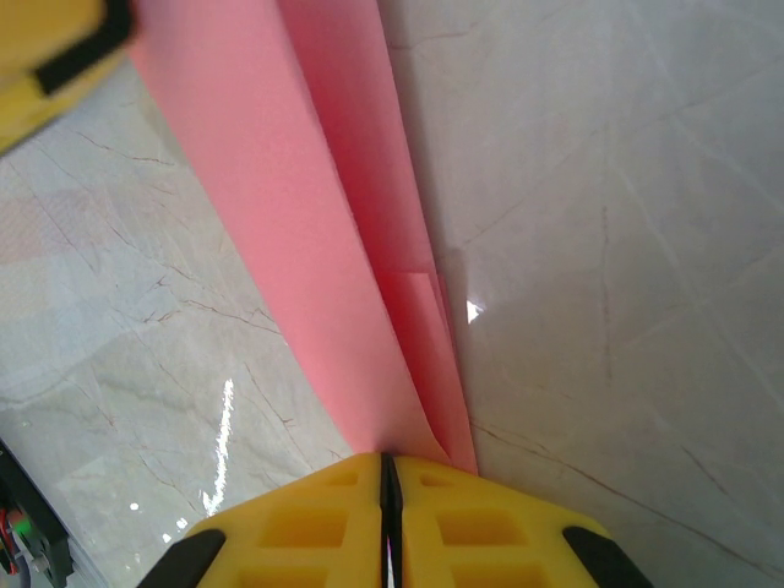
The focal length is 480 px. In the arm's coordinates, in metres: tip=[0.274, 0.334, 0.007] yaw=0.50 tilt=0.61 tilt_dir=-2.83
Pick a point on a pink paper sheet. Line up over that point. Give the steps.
Pink paper sheet: at (218, 67)
Where the gripper would land: (396, 474)
Error right in the picture ≈ -0.030 m
Error up in the picture ≈ 0.074 m
Picture right, in the arm's axes = (cos(yaw), sin(yaw)) = (cos(0.50), sin(0.50)) = (0.878, 0.479)
Picture up, in the arm's axes = (-sin(yaw), cos(yaw)) = (-0.479, 0.878)
Move = error right * picture right + error up * picture up = -0.030 * (0.878, 0.479) + 0.074 * (-0.479, 0.878) = (-0.062, 0.051) m
New position = tip + move = (0.274, 0.334) + (-0.062, 0.051) = (0.212, 0.385) m
Distance to move = sqrt((-0.062)^2 + 0.051^2) = 0.080 m
Lined up already (within 0.02 m)? 0.080 >= 0.02, so no
